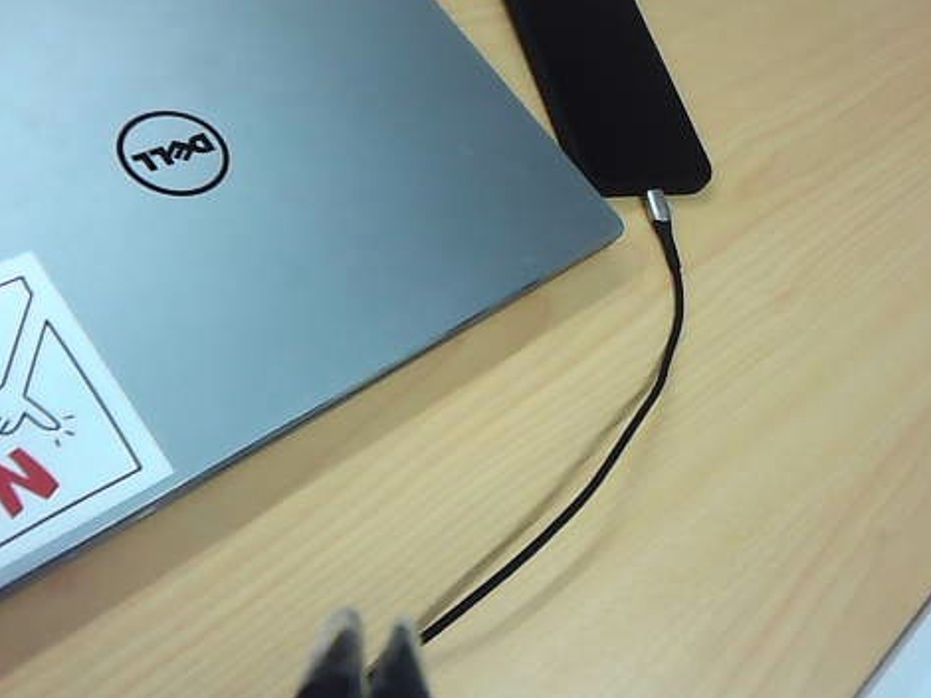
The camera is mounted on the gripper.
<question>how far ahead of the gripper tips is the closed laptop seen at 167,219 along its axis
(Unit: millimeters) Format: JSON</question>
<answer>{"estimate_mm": 232}</answer>
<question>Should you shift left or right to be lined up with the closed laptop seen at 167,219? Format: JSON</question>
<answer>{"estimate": "left"}</answer>
